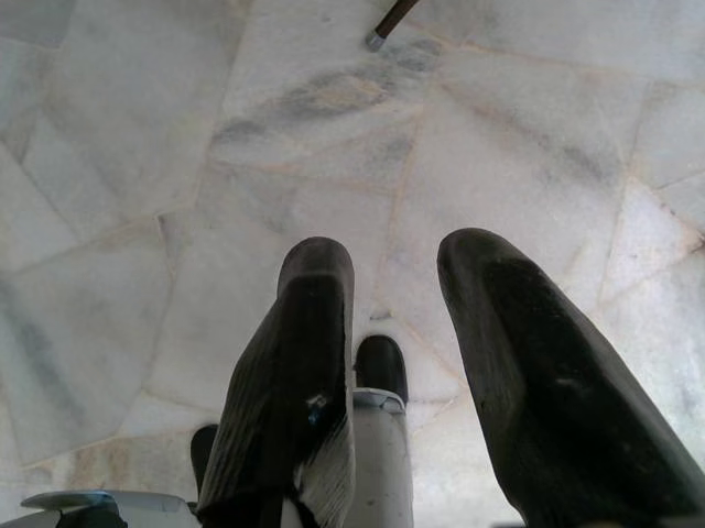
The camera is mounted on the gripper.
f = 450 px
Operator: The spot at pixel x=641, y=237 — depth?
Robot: 24.5 in
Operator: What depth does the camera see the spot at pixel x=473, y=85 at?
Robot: 26.4 in
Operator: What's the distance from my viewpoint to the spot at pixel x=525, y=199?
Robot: 25.3 in
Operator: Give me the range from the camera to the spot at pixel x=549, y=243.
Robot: 25.0 in
